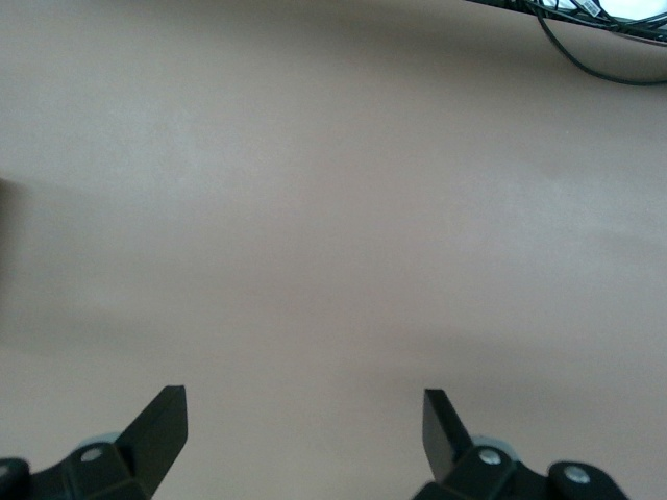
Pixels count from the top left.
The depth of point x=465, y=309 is 601 mm.
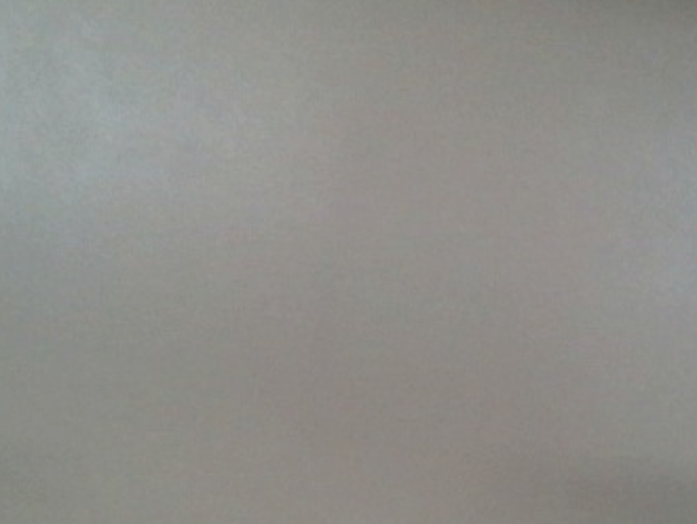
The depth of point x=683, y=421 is 578 mm.
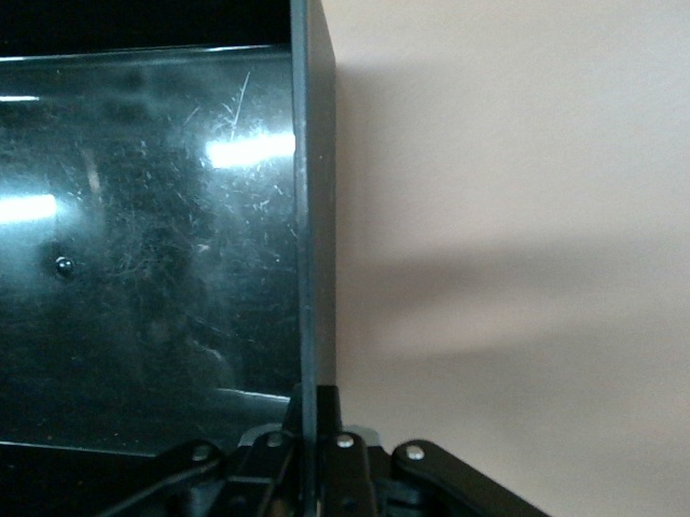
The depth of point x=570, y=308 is 233 mm.
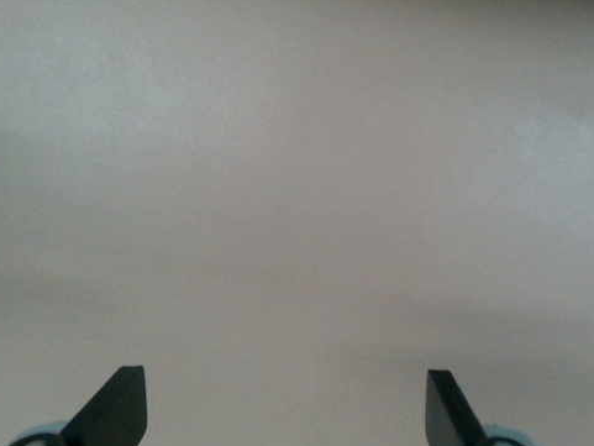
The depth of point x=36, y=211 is 602 mm.
